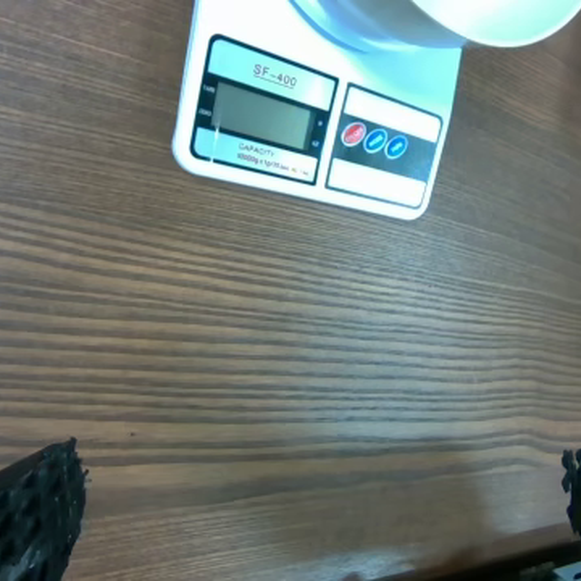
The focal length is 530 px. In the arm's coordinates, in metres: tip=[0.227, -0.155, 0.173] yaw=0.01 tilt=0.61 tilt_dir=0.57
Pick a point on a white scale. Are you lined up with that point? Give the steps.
White scale: at (313, 115)
Going straight down, the gripper lands at: (138, 311)
Error right in the picture ≈ 0.084 m
Error up in the picture ≈ 0.097 m
Picture right, in the arm's axes = (cos(yaw), sin(yaw)) = (cos(0.01), sin(0.01)) = (1.000, 0.010)
Picture up, in the arm's axes = (-sin(yaw), cos(yaw)) = (-0.010, 1.000)
Move = error right × picture right + error up × picture up = 0.084 × (1.000, 0.010) + 0.097 × (-0.010, 1.000) = (0.083, 0.098) m
Goal = tip + move = (0.227, -0.155) + (0.083, 0.098) = (0.310, -0.057) m
Length of the move = √(0.083² + 0.098²) = 0.128 m
Lined up (within 0.02 m)? 0.128 ≥ 0.02, so no
